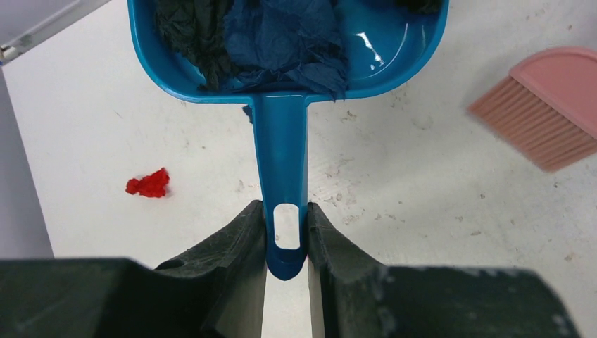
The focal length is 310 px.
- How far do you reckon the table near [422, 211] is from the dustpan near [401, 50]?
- 294 millimeters
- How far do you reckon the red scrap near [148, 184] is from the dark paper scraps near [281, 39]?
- 402 millimeters
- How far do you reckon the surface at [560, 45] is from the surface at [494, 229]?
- 229 millimeters
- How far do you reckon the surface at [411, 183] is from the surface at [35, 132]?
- 615 millimeters
